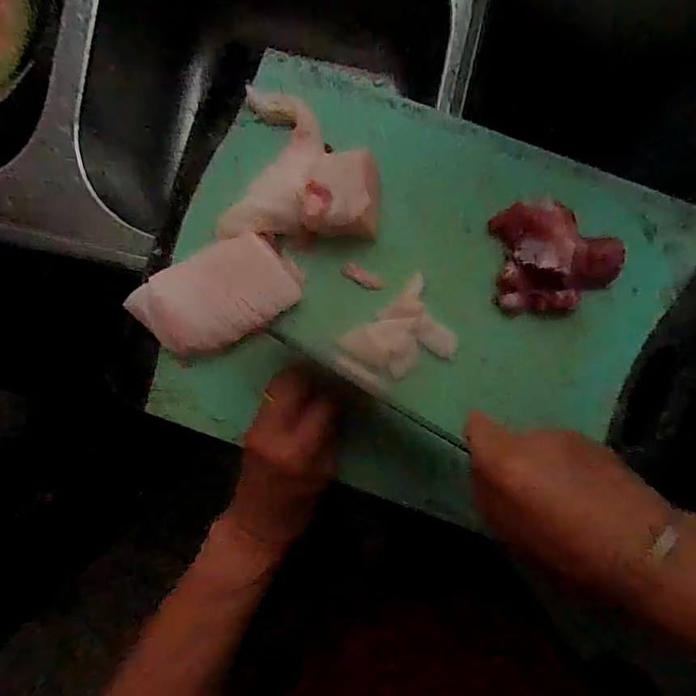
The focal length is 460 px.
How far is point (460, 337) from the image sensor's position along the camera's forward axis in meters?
0.371

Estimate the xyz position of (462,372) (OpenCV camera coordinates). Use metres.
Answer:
(0.092, 0.020, 0.372)

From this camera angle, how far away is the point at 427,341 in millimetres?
366

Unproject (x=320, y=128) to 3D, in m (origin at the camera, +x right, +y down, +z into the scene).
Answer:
(-0.021, -0.169, 0.358)

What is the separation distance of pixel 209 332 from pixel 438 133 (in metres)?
0.231

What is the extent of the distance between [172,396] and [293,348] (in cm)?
10.5

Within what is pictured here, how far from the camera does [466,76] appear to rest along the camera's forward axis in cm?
39.4

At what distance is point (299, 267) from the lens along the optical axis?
1.192 ft

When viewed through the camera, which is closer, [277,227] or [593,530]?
[593,530]

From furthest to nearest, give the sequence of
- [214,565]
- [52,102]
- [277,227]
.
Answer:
[52,102] → [277,227] → [214,565]

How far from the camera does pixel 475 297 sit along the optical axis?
37.0 centimetres

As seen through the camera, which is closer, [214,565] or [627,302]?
[214,565]

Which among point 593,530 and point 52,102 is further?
point 52,102

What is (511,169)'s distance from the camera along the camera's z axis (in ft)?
1.172

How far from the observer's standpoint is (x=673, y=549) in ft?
0.710

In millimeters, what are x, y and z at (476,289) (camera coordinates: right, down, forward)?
(102, -47, 370)

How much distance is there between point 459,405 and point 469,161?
19.0cm

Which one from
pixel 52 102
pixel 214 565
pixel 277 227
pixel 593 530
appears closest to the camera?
pixel 593 530

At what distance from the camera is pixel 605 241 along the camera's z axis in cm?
34.5

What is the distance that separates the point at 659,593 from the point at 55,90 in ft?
1.808

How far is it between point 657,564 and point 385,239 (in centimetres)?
26.5

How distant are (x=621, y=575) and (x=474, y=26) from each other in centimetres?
41.8

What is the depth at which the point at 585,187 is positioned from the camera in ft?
1.156
